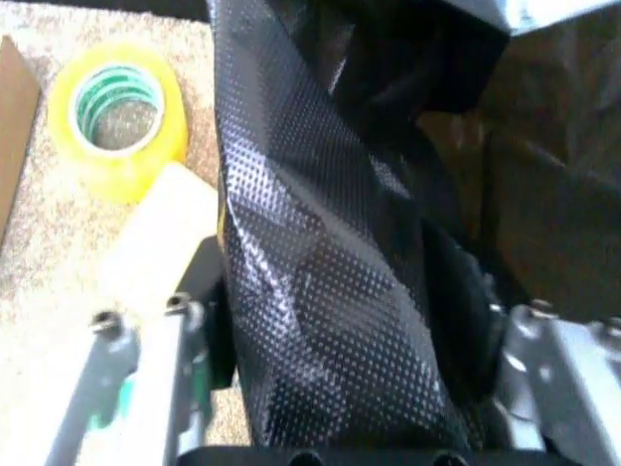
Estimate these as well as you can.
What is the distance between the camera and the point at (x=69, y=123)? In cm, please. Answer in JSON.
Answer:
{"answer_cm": 31.1}
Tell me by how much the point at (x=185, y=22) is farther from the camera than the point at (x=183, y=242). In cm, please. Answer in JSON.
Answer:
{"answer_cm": 10.0}
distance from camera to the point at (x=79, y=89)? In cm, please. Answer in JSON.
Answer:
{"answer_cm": 32.3}
